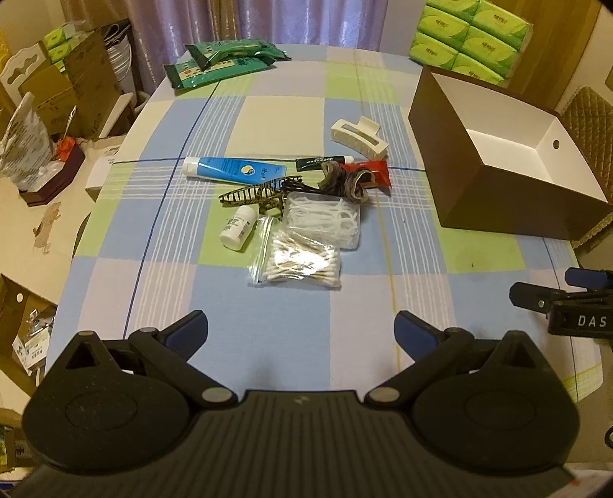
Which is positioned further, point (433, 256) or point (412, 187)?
point (412, 187)

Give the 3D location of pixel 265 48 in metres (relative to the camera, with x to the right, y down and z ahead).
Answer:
(-0.079, -0.439, 0.528)

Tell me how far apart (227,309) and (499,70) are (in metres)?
0.724

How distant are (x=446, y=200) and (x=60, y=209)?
1019 mm

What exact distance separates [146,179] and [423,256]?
0.396 metres

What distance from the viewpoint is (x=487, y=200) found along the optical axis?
11.43 inches

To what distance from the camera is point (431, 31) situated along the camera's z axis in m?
0.513

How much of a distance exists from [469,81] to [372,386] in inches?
19.25

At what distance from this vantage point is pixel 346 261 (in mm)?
319

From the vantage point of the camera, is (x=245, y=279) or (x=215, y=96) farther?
(x=215, y=96)

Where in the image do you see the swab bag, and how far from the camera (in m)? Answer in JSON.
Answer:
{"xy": [297, 264], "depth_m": 0.290}

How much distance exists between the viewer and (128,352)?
8.0 centimetres

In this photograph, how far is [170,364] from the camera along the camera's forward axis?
0.071m

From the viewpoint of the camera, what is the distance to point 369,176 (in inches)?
12.10

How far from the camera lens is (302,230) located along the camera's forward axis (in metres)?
0.315

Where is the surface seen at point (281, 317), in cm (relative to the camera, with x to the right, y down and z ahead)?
(-2.0, 7.3, 28.3)

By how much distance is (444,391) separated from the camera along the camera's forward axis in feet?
0.184
